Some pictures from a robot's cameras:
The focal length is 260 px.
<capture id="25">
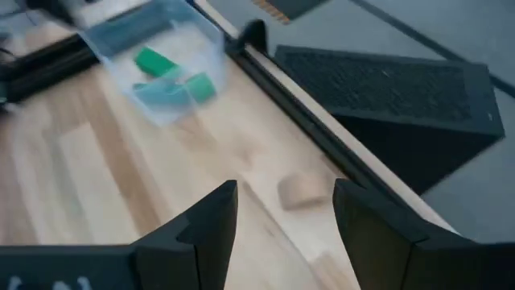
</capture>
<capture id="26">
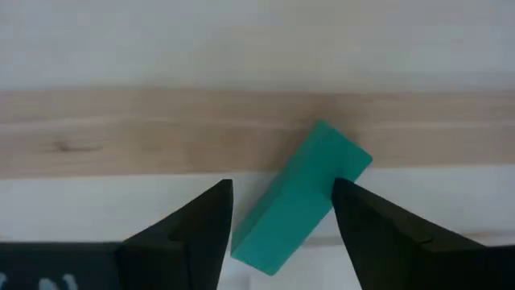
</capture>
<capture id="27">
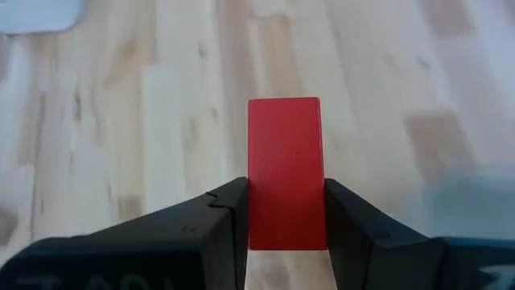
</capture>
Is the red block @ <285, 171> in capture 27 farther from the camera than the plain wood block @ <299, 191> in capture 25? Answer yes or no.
No
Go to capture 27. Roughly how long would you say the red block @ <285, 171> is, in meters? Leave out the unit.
0.060
